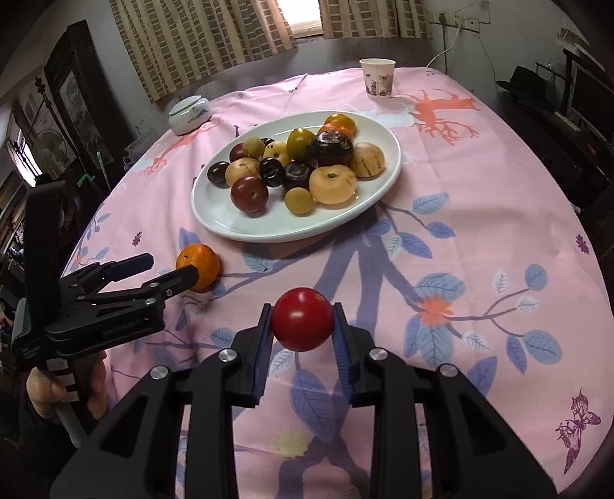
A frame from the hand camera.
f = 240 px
If the arm on the image's left takes whichever of the two is further left, which does it take, the red fruit located at (302, 319) or the lidded jar?
The lidded jar.
Which of the red fruit located at (302, 319) or the lidded jar has the larger y coordinate if y increases downward in the image?
The red fruit.
Would pushing the red fruit located at (302, 319) away from the orange located at (198, 267) send it rightward in this image?
Yes.
Of the two sideways gaps around the lidded jar, is the gap to the left border the smaller one?
Yes.
Suppose the photo fades out column by column, beginning on the left. Is the orange located at (198, 267) gone before the middle of the picture?
Yes.
If the true camera distance of the red fruit located at (302, 319) were mistakenly recorded as the distance of the lidded jar, would the recorded value for the lidded jar be too low or too high?
Too low.
